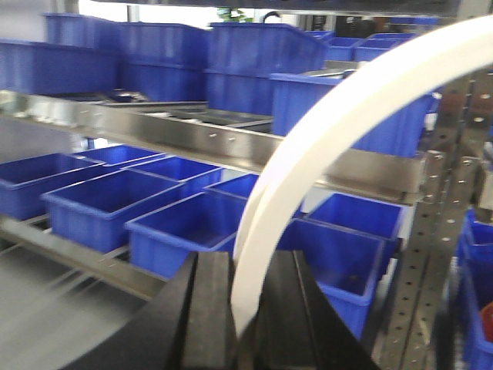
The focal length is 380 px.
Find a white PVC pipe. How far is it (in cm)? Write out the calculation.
Position in the image: (323, 131)
Edge pixels: (235, 265), (460, 22)
Apparent span = sqrt((460 - 235)**2 + (265 - 22)**2) = 331 px
True span ~ 7.0 cm
Depth = focal length * true span / apparent span = 380 * 7.0 / 331 = 8.0 cm
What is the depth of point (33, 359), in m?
1.650
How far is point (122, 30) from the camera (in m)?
1.407
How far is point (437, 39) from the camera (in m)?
0.074
